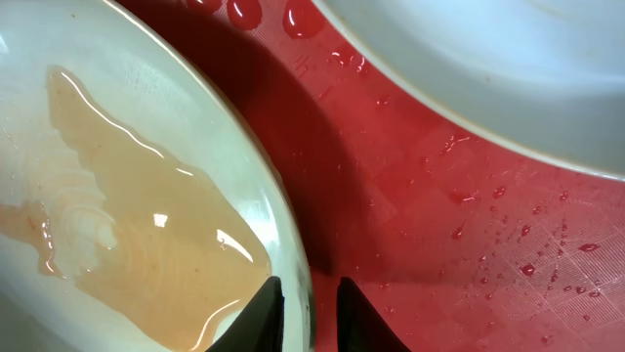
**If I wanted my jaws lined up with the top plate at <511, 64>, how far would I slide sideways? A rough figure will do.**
0.05 metres to the right

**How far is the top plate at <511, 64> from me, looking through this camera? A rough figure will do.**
0.07 metres

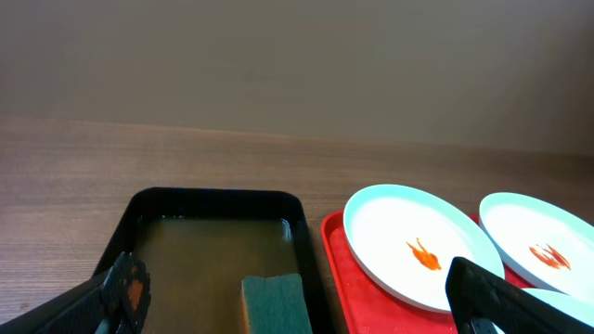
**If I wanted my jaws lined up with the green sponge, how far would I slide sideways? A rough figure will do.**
0.02 metres to the left

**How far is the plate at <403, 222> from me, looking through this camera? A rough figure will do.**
0.39 metres

